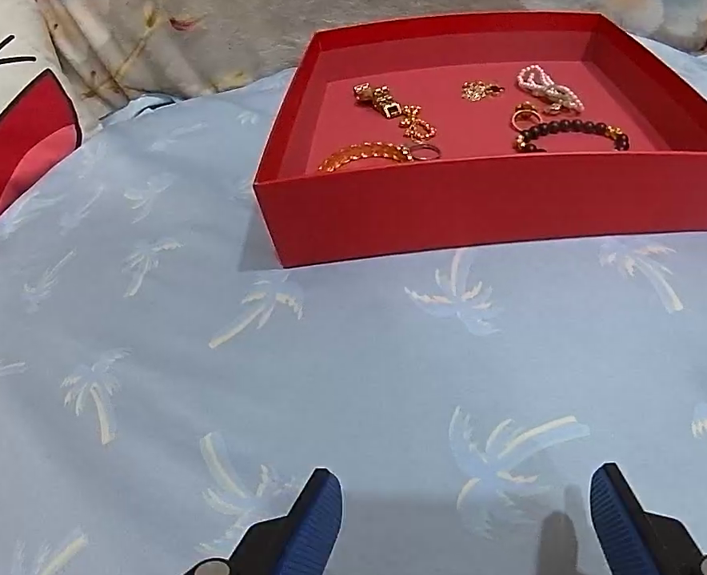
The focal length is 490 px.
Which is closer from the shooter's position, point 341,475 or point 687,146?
point 341,475

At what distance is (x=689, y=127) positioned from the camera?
23.6 centimetres

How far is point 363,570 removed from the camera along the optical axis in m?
0.121

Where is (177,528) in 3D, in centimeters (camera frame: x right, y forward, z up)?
(-6.1, 13.9, -7.4)

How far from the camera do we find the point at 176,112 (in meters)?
0.441

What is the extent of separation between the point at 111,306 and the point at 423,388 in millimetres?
176

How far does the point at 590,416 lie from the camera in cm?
14.5

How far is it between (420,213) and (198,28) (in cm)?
40.5

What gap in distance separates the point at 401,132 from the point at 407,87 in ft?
0.245

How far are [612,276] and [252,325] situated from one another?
6.24 inches

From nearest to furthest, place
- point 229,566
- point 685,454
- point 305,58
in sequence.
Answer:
1. point 229,566
2. point 685,454
3. point 305,58

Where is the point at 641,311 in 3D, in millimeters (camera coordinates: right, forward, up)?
(116, 176, -8)

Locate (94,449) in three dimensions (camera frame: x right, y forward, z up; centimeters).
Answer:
(-10.7, 17.0, -5.9)

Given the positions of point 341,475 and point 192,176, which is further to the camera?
point 192,176

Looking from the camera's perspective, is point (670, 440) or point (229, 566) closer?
point (229, 566)

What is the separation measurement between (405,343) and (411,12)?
1.299 ft

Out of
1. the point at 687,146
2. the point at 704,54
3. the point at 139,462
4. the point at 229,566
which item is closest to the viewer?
the point at 229,566

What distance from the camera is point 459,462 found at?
0.142 metres

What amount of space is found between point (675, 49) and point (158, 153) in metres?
0.492

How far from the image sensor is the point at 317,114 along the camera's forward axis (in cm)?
35.1

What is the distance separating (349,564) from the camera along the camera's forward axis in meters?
0.122

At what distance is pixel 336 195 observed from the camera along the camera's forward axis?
0.208 meters

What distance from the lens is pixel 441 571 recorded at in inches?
4.56
